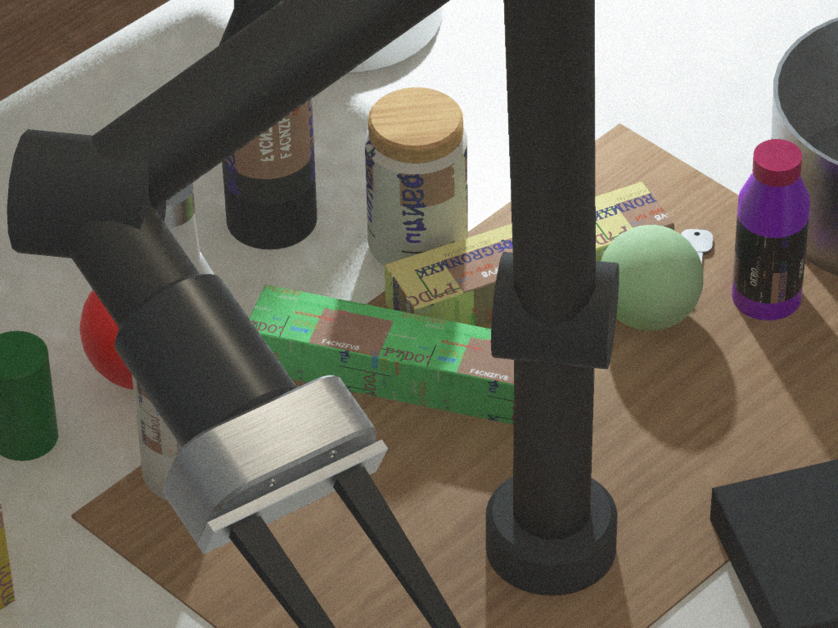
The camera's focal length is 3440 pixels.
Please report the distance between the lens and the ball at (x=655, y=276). 2.13 m.
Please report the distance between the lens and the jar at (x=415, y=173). 2.15 m.
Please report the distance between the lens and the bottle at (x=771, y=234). 2.13 m.
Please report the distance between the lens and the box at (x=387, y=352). 2.12 m.
